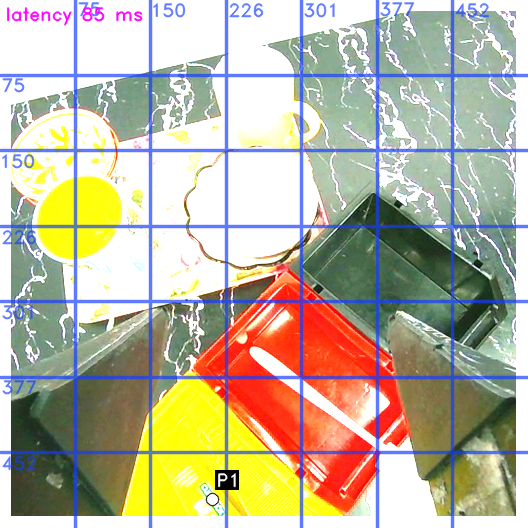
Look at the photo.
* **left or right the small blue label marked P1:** Left
